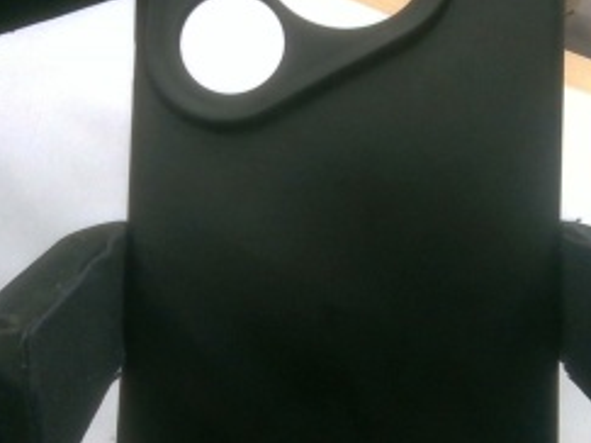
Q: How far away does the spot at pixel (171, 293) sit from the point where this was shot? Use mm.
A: 81 mm
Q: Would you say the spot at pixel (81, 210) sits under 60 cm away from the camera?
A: Yep
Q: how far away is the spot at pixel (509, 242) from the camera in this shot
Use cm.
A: 8.1 cm
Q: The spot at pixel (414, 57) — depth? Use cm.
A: 8.1 cm
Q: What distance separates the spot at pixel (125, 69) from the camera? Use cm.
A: 37.7 cm
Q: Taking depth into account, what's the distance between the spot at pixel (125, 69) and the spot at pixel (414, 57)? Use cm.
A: 33.9 cm
